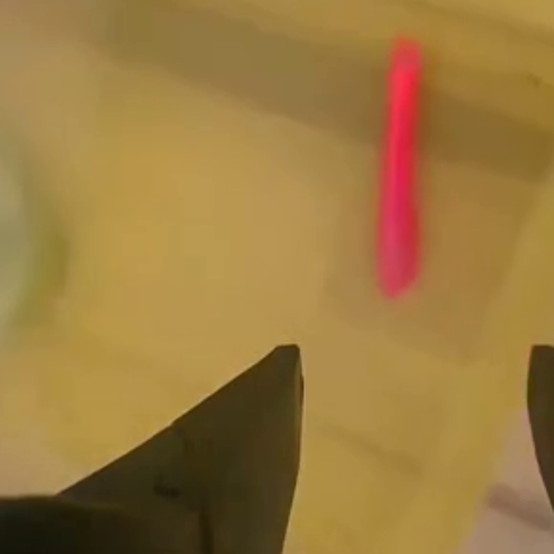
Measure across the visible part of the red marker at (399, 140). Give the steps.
Actual span ~ 9.1 cm
Edge pixels: (396, 295), (401, 39)
Span in the image = sqrt((401 - 396)**2 + (295 - 39)**2) = 256 px
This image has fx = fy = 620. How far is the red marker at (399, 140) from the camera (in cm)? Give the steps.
Depth = focal length * actual span / span in the image = 620 * 9.1 / 256 = 22.0 cm
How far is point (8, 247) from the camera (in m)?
0.258
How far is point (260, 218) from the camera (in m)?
0.237
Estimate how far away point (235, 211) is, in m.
0.238
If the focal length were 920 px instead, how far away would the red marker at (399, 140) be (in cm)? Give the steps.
Depth = focal length * actual span / span in the image = 920 * 9.1 / 256 = 32.7 cm
